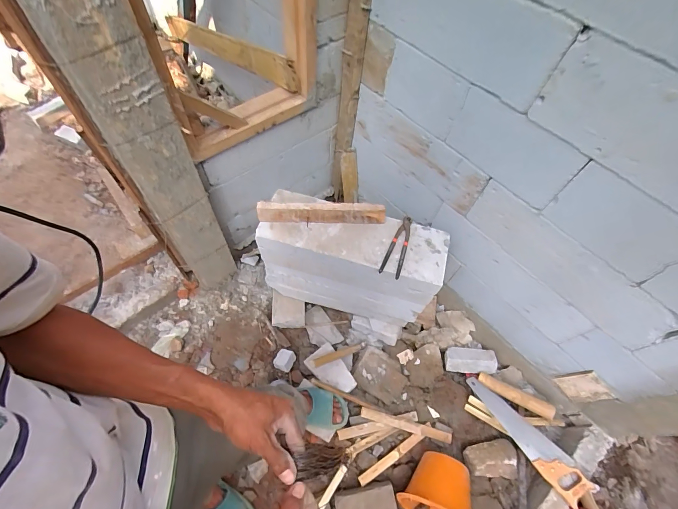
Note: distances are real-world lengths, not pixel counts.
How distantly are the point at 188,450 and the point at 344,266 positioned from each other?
642 millimetres

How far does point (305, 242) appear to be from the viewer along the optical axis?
1019 millimetres

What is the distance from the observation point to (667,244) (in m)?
0.727

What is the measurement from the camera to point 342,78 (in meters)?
1.121

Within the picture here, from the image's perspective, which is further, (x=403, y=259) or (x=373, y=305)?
(x=373, y=305)

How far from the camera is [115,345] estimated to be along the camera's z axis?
375 millimetres

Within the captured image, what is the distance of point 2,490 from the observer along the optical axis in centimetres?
20.7

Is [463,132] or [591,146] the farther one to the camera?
[463,132]

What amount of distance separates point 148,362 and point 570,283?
107.8 centimetres

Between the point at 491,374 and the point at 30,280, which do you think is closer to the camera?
the point at 30,280

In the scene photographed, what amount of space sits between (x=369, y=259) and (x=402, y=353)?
60.1 centimetres

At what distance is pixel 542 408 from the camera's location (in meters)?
1.210

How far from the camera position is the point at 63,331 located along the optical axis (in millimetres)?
353

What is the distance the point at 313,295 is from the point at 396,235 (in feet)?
1.501

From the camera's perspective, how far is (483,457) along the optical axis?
118.4 centimetres

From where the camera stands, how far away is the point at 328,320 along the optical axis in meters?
1.448

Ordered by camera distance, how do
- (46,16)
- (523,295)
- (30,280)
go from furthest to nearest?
(523,295) → (46,16) → (30,280)

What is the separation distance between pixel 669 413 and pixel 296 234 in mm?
1169

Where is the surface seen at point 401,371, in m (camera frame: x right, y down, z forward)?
(0.255, 0.476, 1.352)

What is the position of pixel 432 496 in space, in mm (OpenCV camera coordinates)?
(290, 755, 1034)

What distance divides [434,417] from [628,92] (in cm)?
116.3

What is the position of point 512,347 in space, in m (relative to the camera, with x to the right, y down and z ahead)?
(0.687, 0.371, 1.317)

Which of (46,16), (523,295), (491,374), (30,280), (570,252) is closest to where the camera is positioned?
(30,280)
